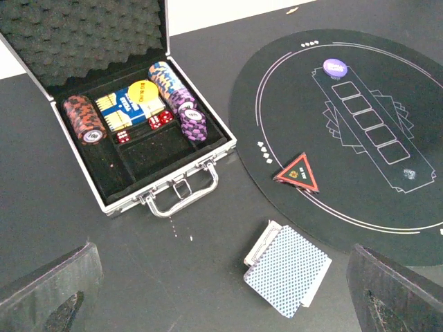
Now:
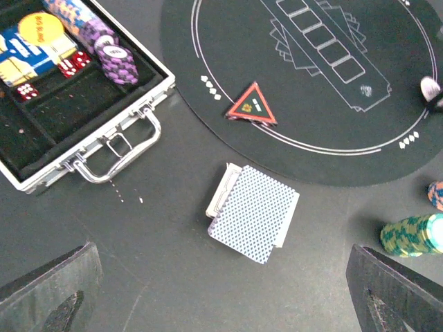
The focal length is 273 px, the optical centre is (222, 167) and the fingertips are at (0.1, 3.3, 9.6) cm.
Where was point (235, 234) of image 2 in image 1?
[268, 285]
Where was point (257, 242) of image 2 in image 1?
[286, 296]
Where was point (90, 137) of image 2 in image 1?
[162, 179]
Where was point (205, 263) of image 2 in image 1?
[236, 307]
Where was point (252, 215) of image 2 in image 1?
[285, 271]
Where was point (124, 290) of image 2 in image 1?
[164, 314]
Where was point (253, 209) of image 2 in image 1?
[287, 266]
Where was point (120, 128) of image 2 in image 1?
[186, 175]
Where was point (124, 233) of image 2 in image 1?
[172, 264]
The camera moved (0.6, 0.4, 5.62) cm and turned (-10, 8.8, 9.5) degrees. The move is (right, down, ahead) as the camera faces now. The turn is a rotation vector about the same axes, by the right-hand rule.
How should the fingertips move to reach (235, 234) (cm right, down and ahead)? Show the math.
In image 1: (268, 285)
Lens distortion: small
Without the rotation = (268, 285) rotated by (10, -8.8, -9.5) degrees = (238, 225)
Shift in y = 225 - 234 = -9 px, too small to triangulate
Depth ≈ 27.3 cm
Right of the camera = (x - centre x) * depth / focal length = (235 - 222) * 27.3 / 273 = 1.3 cm
Down from the camera = (y - centre y) * depth / focal length = (234 - 167) * 27.3 / 273 = 6.7 cm
Offset = (right, down, depth) - fingertips = (1.3, 6.7, 27.3) - (0.1, 3.3, 9.6) = (1.2, 3.4, 17.7) cm
If I closed now, would that point be between the fingertips? no
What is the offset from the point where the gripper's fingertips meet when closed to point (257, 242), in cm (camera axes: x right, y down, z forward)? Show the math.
In image 1: (286, 296)
Lens distortion: small, but there's too little parallax to triangulate reliably
Depth ≈ 27.3 cm
Right of the camera = (x - centre x) * depth / focal length = (257 - 222) * 27.3 / 273 = 3.5 cm
Down from the camera = (y - centre y) * depth / focal length = (242 - 167) * 27.3 / 273 = 7.5 cm
Offset = (right, down, depth) - fingertips = (3.5, 7.5, 27.3) - (0.1, 3.3, 9.6) = (3.4, 4.2, 17.7) cm
If I closed now, would that point be between the fingertips? no
